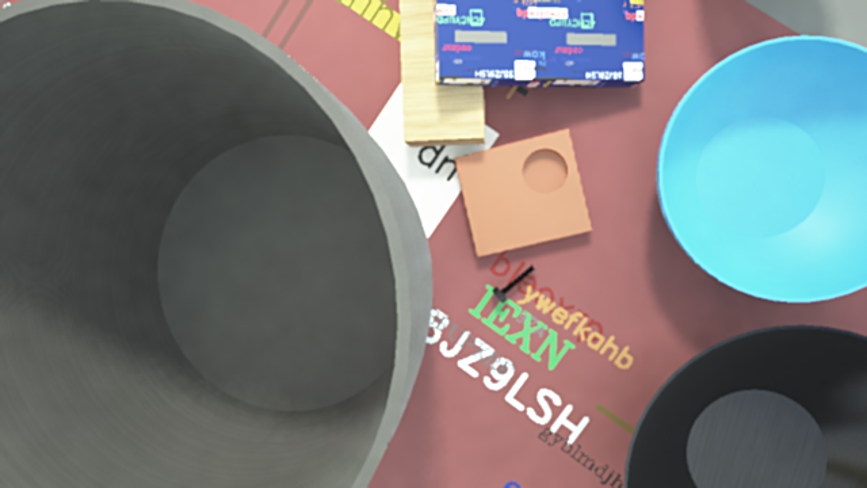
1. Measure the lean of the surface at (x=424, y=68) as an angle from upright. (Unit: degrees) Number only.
90
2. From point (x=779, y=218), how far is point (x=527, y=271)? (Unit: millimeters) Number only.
133
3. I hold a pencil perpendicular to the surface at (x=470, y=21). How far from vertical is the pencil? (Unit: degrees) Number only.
15
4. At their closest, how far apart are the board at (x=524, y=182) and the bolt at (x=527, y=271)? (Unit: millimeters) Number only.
11
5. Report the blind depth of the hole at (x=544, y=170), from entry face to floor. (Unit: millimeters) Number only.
6
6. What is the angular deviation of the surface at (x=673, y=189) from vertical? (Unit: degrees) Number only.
48
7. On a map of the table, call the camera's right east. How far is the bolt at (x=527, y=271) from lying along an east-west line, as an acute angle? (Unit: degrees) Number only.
40
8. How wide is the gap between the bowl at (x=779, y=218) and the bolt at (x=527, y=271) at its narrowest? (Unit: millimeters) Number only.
71
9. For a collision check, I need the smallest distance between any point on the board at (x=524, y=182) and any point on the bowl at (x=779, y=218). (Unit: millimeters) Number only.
37
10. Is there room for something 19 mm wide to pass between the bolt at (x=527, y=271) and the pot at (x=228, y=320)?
Yep.
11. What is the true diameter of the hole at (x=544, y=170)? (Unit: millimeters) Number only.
24
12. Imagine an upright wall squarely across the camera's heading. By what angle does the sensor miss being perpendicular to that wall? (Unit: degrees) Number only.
7
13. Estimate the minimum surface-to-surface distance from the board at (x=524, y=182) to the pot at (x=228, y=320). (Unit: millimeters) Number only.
26
